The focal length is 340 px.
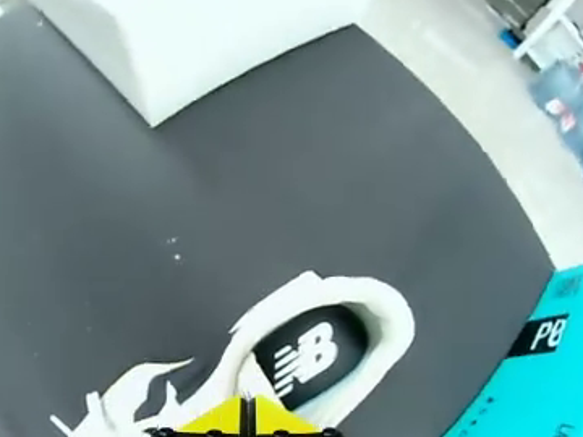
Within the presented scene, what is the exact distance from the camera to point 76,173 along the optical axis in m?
0.27

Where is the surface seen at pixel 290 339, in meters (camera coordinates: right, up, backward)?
(0.000, -0.082, -0.226)

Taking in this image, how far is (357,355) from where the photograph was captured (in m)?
0.22

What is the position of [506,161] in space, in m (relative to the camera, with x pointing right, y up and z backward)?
(1.115, 0.340, -1.521)

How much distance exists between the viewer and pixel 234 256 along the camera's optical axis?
273 mm

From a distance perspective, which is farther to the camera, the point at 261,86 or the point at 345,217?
the point at 261,86

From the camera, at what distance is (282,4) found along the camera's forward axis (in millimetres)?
272

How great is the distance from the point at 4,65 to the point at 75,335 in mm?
365

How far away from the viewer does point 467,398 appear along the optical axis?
278 millimetres

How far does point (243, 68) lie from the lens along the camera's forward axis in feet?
1.07

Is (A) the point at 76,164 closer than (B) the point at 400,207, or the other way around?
(A) the point at 76,164

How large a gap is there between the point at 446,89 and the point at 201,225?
1717 millimetres

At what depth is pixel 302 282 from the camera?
0.28 m

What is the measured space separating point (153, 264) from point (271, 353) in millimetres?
118

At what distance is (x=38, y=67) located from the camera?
30.0 cm

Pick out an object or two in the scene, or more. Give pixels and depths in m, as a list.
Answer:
- white shoebox (217, 7): 0.222 m
- shoe (363, 381): 0.179 m

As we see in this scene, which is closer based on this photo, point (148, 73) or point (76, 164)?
point (148, 73)

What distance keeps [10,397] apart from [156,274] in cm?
17.9
